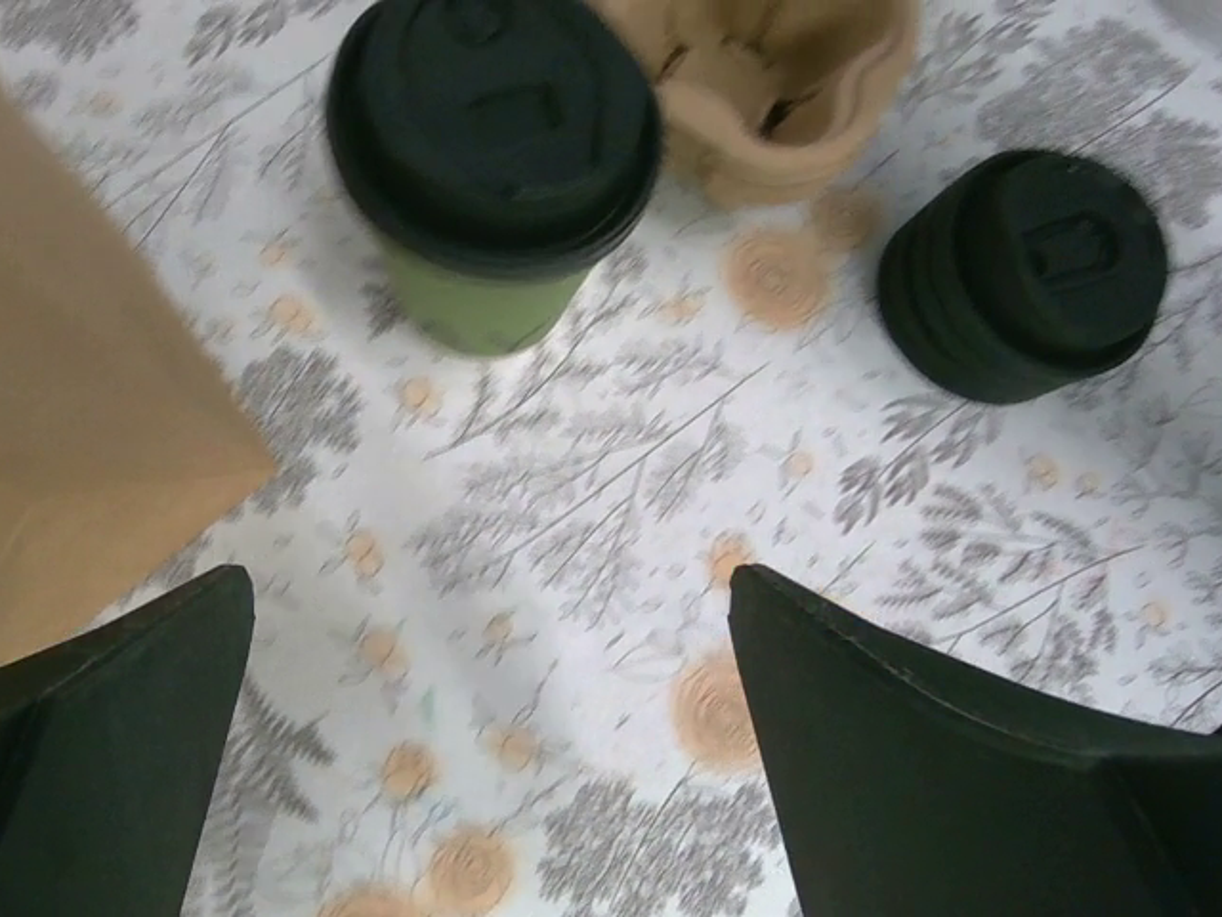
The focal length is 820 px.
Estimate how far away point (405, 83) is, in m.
0.199
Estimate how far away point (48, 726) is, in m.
0.081
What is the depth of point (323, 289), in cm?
31.9
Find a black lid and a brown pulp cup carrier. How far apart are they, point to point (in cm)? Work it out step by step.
Black lid: at (493, 113), depth ≈ 20.0 cm
Brown pulp cup carrier: at (774, 71), depth ≈ 32.5 cm
Gap across the image ≈ 13.1 cm
Depth gap = 32.5 - 20.0 = 12.5 cm
Distance = sqrt(gap across the image^2 + depth gap^2) = sqrt(13.1^2 + 12.5^2) = 18.1 cm
